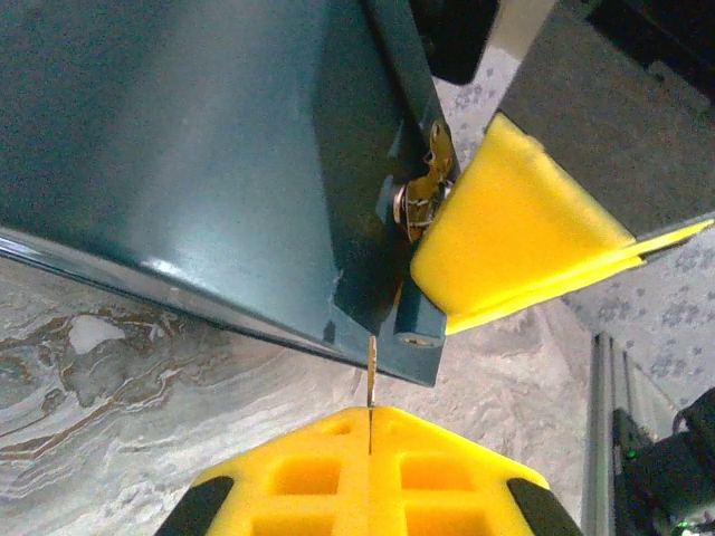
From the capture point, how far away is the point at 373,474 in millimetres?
65

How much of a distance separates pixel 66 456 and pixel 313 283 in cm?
13.8

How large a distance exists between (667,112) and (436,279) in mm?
48

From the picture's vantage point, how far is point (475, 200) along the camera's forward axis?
7.8cm

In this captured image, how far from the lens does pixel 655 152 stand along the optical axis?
0.063 meters

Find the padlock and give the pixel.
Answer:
(419, 201)

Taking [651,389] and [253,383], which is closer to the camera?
[253,383]

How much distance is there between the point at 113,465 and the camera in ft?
0.543

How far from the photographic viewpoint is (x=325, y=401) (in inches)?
9.91

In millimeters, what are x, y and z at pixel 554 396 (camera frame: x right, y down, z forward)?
(203, 131, 444)

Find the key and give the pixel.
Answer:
(370, 374)

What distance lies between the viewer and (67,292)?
0.197 meters

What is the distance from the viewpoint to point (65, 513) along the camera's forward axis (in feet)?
0.486

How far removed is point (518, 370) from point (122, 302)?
14.25 inches

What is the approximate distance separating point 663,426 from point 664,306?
168 millimetres

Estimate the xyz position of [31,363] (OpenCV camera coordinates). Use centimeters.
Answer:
(-12.7, 3.7, 17.0)

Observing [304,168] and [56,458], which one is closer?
[304,168]

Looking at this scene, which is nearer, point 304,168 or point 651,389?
point 304,168

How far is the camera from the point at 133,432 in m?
0.177
